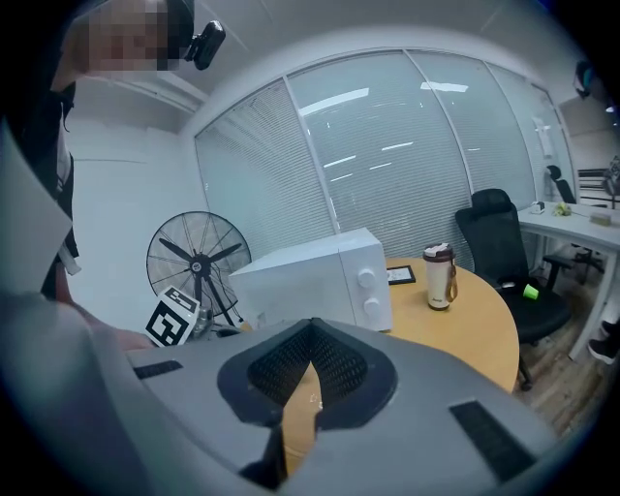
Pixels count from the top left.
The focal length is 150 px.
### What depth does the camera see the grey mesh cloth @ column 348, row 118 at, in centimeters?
No grey mesh cloth in view, so I can't say.

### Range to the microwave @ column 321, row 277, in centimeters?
34.5 cm

